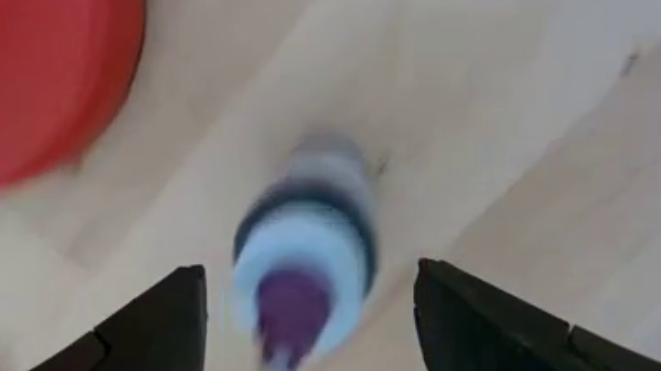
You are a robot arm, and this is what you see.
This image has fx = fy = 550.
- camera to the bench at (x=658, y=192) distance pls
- Estimated at 19.6cm.
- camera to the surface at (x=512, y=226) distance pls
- Estimated at 20.2cm.
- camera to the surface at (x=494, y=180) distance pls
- Estimated at 19.8cm.
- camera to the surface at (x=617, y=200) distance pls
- Estimated at 19.8cm.
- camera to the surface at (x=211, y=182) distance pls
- Estimated at 20.5cm.
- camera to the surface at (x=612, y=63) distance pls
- Estimated at 18.7cm.
